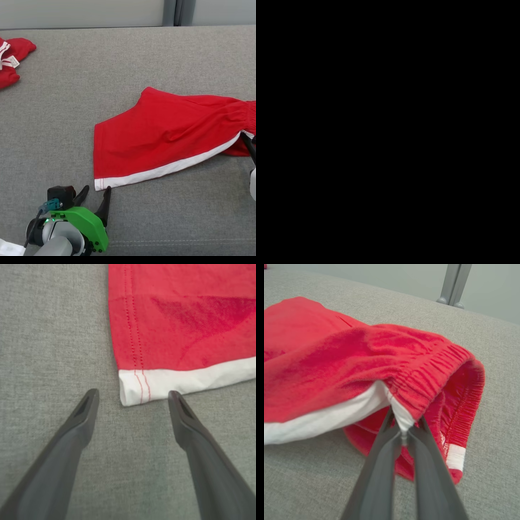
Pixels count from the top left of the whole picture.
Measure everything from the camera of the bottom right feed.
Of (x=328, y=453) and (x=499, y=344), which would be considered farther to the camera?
(x=499, y=344)

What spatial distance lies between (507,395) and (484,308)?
54.4 cm

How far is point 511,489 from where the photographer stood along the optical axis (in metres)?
0.14

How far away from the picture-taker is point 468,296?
1.965 feet

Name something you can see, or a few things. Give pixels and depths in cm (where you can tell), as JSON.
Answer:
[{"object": "grey post", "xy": [454, 284], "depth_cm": 59.2}, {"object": "elastic waistband", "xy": [450, 367]}]

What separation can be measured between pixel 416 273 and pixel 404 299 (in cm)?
37.8

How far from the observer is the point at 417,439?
2.95 inches

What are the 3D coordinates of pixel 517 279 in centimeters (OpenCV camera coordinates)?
(38.4, -34.2, 50.4)

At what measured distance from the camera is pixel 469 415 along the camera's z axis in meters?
0.15

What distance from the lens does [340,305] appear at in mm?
283

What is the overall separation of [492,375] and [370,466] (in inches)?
7.89

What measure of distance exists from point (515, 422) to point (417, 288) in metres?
0.64

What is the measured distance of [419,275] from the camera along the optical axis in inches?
24.18

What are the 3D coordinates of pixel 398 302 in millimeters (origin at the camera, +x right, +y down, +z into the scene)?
(13, -160, 313)

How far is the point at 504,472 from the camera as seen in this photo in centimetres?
14.2

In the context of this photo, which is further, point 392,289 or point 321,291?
point 392,289

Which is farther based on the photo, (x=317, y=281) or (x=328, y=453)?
(x=317, y=281)

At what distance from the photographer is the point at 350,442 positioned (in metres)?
0.15
